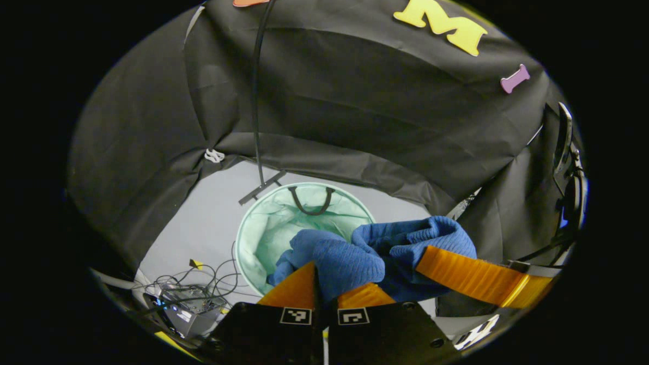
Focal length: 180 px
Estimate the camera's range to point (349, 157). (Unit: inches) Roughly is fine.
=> 30 in.
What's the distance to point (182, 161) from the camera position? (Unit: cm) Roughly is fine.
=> 65 cm.
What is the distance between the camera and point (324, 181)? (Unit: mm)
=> 832 mm.
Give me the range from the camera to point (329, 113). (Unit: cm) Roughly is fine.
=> 60 cm.
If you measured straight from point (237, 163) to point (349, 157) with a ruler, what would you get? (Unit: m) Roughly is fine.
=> 0.59 m.
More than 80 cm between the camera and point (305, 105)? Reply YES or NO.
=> NO.
